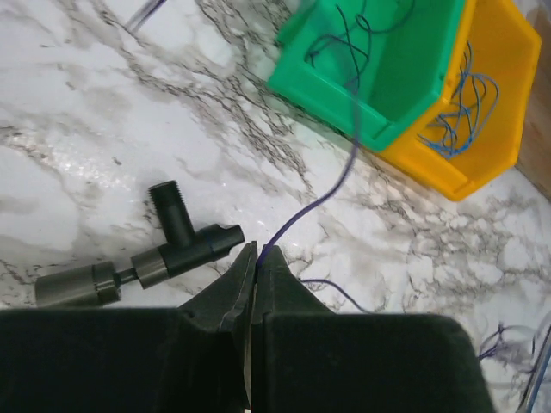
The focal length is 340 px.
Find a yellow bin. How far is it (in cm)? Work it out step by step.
Location: (505, 43)
Edges: (429, 185), (526, 22)
Size in the image = sqrt((526 - 429)^2 + (185 - 22)^2) = 190 px
True size: about 18.3 cm
Distance from the camera = focal length * true size / size in the image = 340 * 18.3 / 190 = 32.7 cm
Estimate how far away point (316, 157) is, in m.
0.302
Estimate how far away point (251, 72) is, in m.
0.272
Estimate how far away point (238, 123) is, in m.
0.267
